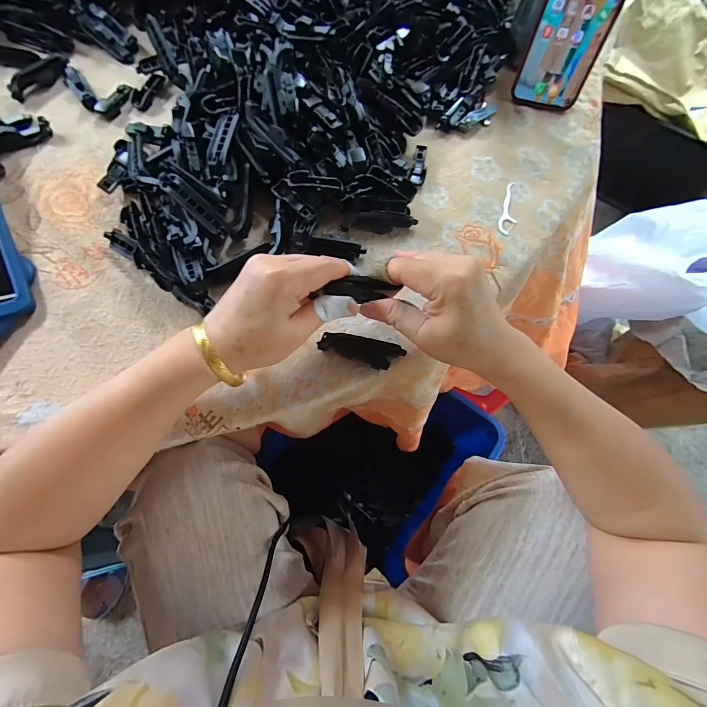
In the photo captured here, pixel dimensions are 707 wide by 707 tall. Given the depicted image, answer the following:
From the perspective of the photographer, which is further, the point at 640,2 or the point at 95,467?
the point at 640,2

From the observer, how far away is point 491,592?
0.33 meters

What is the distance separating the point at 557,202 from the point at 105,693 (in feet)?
1.70

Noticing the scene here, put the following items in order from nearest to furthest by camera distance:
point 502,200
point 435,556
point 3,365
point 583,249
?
point 3,365
point 502,200
point 435,556
point 583,249

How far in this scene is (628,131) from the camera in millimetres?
1206

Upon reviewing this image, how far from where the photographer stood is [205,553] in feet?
0.99

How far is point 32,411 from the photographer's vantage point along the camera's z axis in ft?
0.93

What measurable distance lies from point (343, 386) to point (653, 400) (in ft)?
3.09

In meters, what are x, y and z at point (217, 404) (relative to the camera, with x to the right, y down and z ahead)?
(-0.114, 0.043, 0.289)

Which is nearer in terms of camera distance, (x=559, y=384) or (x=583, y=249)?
(x=559, y=384)

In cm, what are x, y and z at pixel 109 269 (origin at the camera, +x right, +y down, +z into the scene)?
(-22.6, -7.7, 32.1)

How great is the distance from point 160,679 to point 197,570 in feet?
0.35

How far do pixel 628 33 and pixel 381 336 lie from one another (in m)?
1.75

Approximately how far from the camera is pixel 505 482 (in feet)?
1.28

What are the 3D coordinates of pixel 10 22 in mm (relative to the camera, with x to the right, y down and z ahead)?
(-407, -393, 411)

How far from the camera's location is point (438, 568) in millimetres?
396

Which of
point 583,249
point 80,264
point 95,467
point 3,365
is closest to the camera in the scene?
point 95,467

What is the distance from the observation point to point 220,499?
31.5 centimetres

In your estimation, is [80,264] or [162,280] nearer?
[162,280]

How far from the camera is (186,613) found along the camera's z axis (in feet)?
0.99

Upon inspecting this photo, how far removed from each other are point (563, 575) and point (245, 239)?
419mm

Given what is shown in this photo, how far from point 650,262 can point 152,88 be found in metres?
0.85

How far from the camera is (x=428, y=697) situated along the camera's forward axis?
0.24 m
